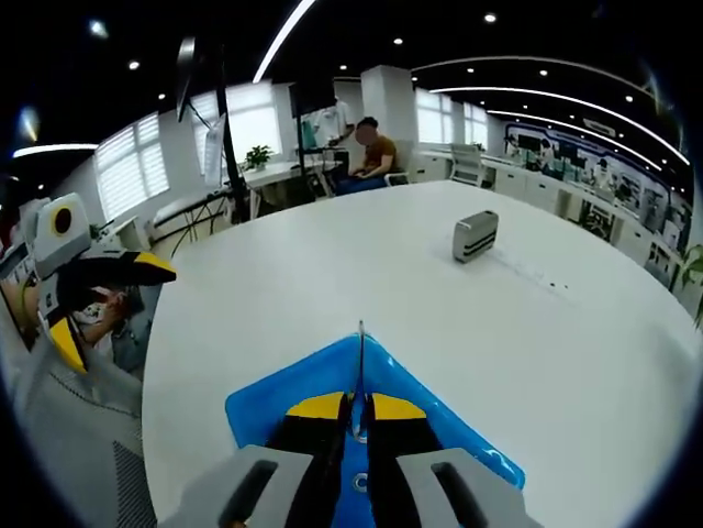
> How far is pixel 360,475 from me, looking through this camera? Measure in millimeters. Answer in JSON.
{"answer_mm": 120}
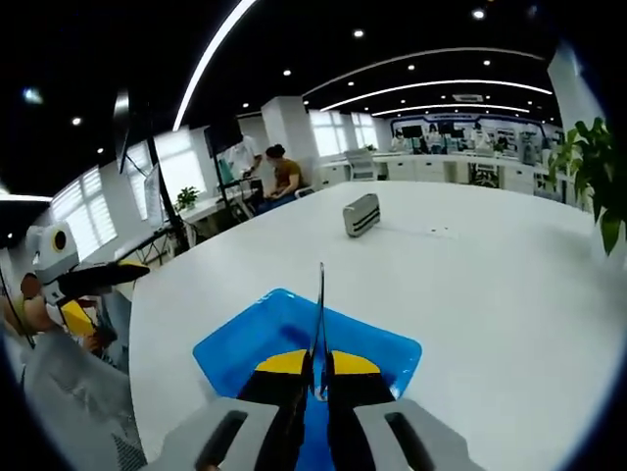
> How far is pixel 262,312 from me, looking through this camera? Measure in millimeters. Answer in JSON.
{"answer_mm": 211}
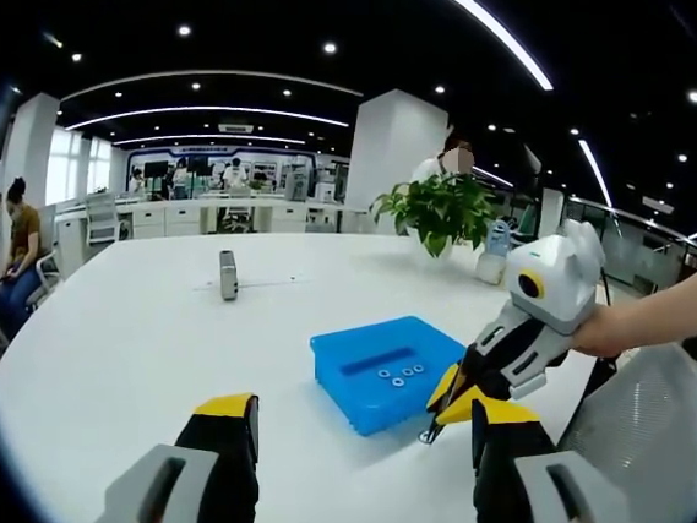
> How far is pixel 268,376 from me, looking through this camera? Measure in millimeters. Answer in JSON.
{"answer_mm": 275}
